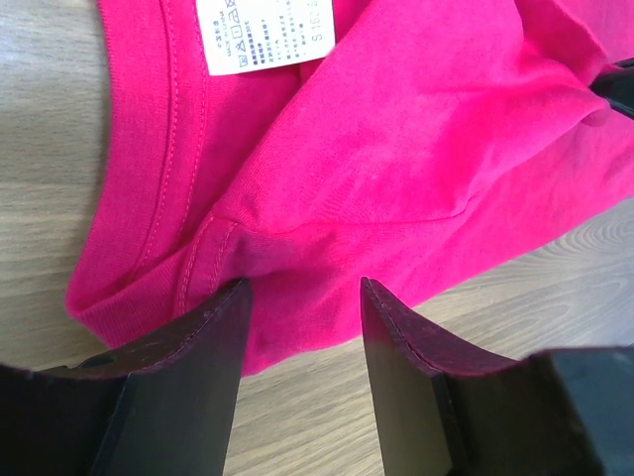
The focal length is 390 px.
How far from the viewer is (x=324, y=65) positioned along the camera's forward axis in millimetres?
134

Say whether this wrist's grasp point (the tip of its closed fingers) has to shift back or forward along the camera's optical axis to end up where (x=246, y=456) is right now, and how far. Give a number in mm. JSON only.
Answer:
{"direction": "forward", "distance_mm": 27}

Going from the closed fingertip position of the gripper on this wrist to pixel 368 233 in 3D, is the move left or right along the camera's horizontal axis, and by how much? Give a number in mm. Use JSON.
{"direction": "right", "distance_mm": 27}

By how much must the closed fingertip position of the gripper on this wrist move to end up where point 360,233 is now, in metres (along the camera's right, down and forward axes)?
(0.023, -0.021, 0.015)

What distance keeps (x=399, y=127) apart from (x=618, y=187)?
29.6cm

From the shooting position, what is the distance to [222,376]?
0.107 meters

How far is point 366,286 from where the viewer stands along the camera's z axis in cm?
13.3

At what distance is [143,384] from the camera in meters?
0.060

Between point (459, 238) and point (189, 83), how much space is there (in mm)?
164

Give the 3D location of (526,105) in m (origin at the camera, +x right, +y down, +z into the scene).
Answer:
(0.105, -0.070, 0.195)

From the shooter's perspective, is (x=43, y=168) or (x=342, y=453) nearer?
(x=43, y=168)

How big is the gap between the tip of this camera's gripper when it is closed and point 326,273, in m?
0.015

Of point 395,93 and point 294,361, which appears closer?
point 395,93

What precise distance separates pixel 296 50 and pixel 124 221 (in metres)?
0.077

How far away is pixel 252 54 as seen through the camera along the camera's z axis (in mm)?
117

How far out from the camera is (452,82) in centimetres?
17.7

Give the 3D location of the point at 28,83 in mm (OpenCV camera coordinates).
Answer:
(-76, -42, 100)

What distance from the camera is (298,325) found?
162mm

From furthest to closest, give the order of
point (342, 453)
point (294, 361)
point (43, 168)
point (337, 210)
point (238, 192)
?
point (342, 453) > point (294, 361) > point (337, 210) > point (238, 192) > point (43, 168)

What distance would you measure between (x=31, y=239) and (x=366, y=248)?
117 millimetres

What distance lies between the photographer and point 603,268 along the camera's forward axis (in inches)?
16.51

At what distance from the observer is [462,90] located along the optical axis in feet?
0.601

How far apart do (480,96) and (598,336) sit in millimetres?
431

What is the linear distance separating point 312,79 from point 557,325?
0.365 metres

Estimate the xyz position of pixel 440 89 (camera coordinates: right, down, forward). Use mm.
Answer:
(55, -70, 175)

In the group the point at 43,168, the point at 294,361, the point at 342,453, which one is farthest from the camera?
the point at 342,453

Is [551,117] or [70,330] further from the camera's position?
[551,117]
